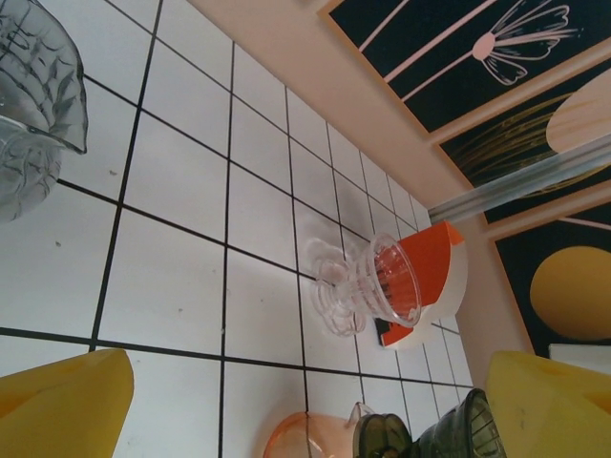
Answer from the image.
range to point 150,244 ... 28 centimetres
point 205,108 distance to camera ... 40 centimetres
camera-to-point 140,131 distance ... 32 centimetres
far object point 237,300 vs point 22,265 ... point 237,300
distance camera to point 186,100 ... 38 centimetres
